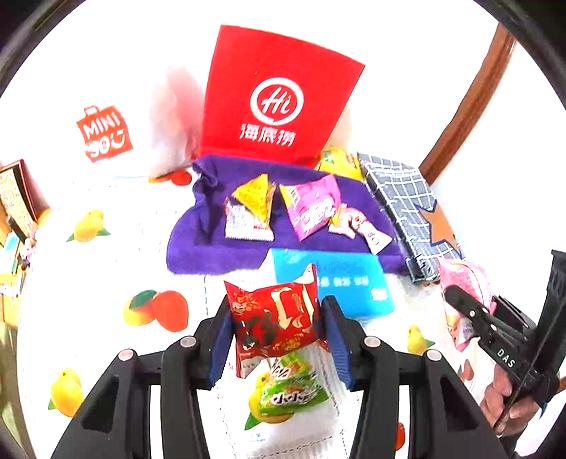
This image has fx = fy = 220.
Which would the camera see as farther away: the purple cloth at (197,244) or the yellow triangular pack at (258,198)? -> yellow triangular pack
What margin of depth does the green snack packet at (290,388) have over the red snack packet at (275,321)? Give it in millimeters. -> 74
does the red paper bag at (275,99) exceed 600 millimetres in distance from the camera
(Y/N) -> N
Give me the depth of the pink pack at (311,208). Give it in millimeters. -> 320
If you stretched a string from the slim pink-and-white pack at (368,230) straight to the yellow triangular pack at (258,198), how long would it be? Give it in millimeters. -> 197
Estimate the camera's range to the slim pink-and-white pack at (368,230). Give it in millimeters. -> 351
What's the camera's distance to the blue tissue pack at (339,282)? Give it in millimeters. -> 231
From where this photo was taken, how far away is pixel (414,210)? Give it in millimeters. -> 469
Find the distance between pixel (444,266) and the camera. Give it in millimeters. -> 162
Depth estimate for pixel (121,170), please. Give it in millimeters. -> 271
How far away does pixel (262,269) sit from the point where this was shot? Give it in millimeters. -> 264
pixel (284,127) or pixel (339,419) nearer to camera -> pixel (339,419)
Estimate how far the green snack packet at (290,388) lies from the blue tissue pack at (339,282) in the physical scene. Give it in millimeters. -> 124
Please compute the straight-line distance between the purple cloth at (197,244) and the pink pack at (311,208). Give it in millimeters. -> 172
